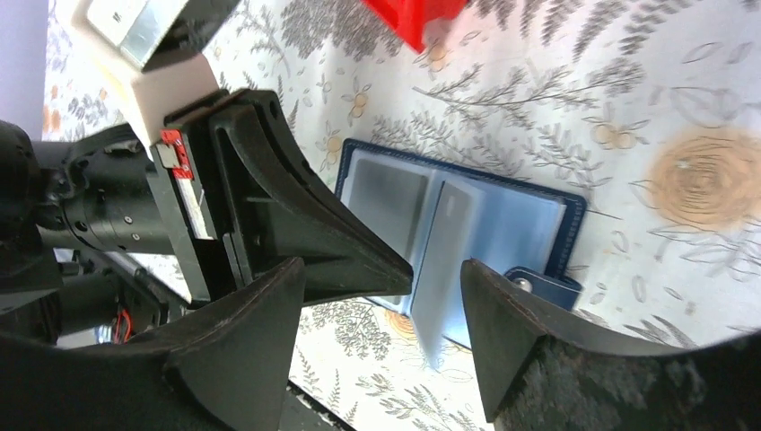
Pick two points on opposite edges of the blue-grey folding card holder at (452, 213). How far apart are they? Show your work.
Physical size ≈ 11.7 cm
Edges: (428, 352), (473, 170)
Size in the image = √((473 − 428)² + (352 − 170)²) = 187 px
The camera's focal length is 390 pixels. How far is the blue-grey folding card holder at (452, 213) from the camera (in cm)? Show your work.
Distance = focal length × physical size / size in the image = 390 × 11.7 / 187 = 24.4 cm
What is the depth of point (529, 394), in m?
0.081
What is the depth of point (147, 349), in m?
0.061
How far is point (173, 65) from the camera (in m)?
0.149
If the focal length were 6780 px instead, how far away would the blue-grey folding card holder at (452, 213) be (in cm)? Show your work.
Distance = focal length × physical size / size in the image = 6780 × 11.7 / 187 = 424.2 cm
